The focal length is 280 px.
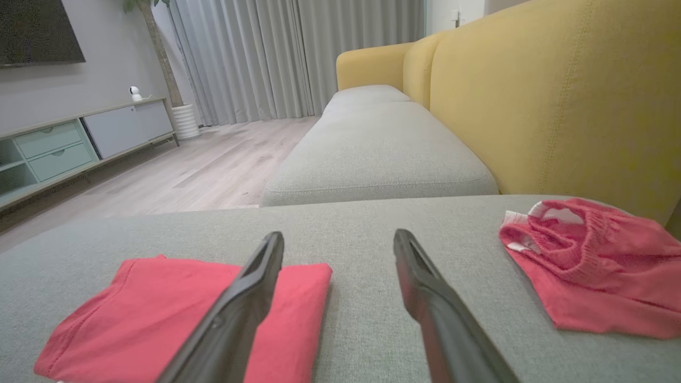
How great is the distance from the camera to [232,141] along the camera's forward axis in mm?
2815

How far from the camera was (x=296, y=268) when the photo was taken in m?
0.26

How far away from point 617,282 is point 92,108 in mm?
3287

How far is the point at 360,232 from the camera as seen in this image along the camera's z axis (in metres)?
0.35

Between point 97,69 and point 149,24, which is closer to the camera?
point 97,69

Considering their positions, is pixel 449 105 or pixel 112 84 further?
pixel 112 84

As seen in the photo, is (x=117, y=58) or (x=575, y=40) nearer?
(x=575, y=40)

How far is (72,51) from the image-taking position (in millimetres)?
2100

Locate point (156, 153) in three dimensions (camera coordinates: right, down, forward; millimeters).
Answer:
(-1843, -380, 2728)

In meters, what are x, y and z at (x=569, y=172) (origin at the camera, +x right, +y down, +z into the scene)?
(0.421, -0.035, 0.506)

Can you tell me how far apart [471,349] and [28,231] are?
2180 millimetres

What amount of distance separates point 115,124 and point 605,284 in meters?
2.85

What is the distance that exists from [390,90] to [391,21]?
1631 millimetres

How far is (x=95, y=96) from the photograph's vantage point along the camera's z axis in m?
2.37

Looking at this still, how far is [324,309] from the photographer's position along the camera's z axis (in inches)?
9.27

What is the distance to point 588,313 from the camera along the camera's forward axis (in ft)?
0.65

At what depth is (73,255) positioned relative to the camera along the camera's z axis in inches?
14.97

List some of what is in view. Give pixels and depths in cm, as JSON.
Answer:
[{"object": "folded garment", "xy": [145, 318], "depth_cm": 21.7}, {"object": "yellow backrest", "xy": [563, 95], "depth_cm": 47.4}]
